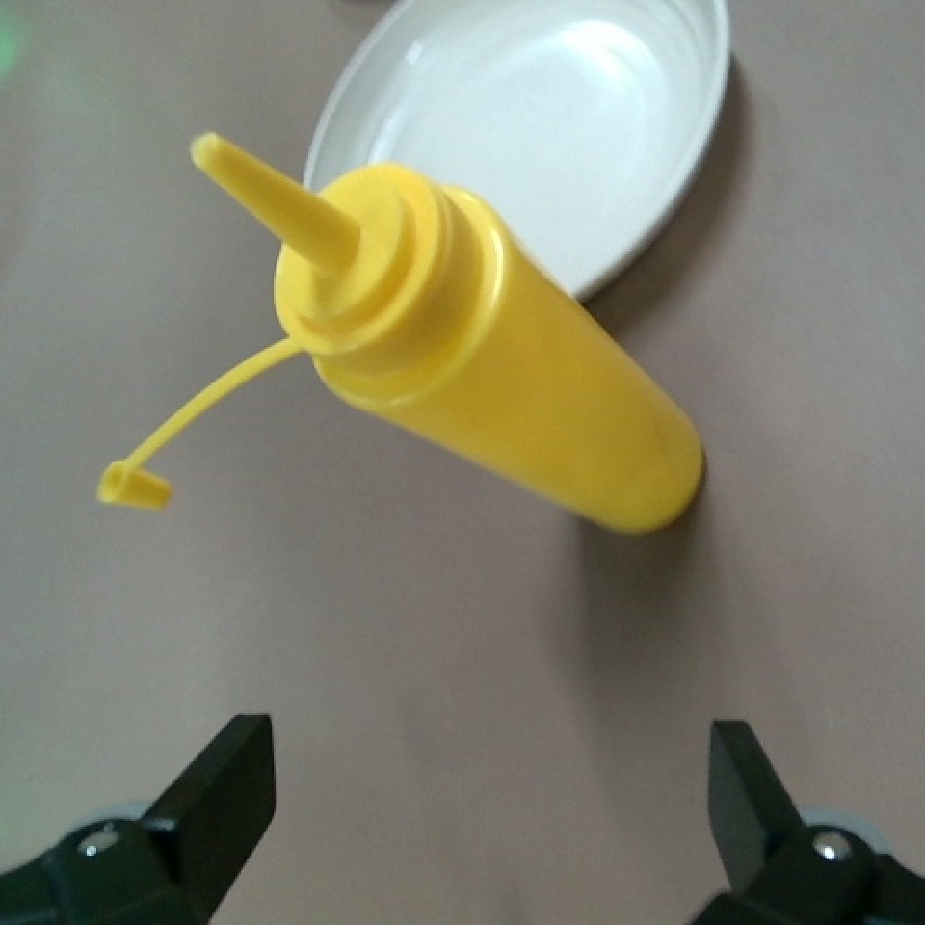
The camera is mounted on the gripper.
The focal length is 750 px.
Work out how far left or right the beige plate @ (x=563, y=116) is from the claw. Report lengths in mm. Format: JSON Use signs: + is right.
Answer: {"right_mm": 19}
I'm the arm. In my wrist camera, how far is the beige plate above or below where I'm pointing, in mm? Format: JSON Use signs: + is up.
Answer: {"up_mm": 187}
